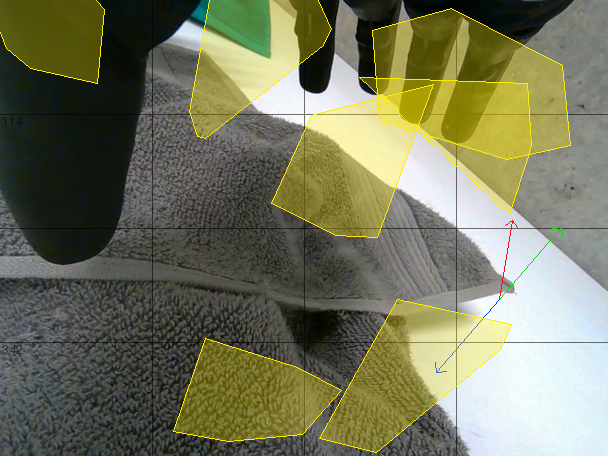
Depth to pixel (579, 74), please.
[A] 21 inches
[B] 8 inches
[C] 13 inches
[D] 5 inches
[A]
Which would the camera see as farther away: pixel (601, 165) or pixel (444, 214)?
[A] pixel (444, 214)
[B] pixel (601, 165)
[B]
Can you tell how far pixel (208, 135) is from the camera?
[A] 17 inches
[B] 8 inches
[B]
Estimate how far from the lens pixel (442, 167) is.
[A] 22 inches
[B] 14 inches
[A]
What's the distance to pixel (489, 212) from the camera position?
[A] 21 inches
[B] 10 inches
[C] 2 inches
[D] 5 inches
[A]
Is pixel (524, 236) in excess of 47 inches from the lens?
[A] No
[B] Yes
[A]
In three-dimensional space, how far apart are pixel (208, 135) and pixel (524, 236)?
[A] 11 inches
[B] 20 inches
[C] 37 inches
[B]
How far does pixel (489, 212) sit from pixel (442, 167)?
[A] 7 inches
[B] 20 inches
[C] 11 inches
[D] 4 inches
[D]
